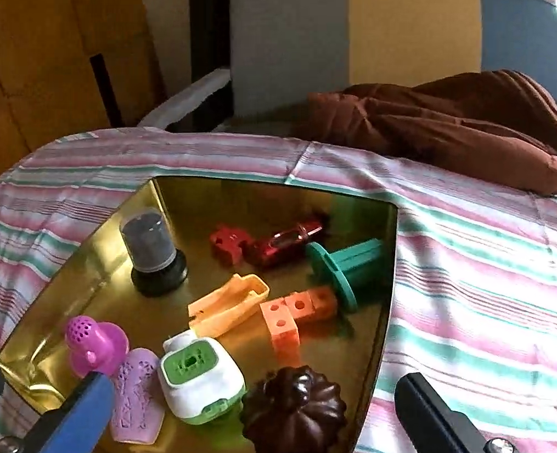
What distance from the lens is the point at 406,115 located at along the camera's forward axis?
487mm

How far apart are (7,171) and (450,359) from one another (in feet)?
3.194

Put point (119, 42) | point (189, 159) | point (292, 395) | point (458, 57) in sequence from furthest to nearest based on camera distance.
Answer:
point (119, 42) → point (458, 57) → point (189, 159) → point (292, 395)

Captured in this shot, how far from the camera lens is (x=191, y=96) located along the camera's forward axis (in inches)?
33.63

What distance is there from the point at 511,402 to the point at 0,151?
1195 millimetres

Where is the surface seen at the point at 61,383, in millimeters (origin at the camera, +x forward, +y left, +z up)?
(230, 193, -134)

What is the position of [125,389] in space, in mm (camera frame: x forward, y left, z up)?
(196, 106, -111)

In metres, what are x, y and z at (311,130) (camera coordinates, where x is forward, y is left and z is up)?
(0.519, -0.053, 0.152)

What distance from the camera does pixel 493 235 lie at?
0.342 m

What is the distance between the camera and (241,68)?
101.1cm

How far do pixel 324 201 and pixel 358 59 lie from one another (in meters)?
0.740

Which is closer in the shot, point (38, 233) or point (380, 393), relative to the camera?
point (380, 393)

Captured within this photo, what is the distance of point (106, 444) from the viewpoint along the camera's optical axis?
0.192 meters

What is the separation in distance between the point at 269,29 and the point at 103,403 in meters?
1.065

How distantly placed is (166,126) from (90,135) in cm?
19.0

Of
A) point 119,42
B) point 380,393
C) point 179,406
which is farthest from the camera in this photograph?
point 119,42

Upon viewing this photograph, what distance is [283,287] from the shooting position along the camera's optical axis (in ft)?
0.981

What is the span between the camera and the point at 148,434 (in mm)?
181

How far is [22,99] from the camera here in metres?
0.767

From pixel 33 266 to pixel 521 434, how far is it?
21.51 inches

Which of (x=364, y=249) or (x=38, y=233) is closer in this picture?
(x=364, y=249)

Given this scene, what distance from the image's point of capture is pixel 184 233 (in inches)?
14.59

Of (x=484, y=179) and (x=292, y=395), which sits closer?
(x=292, y=395)
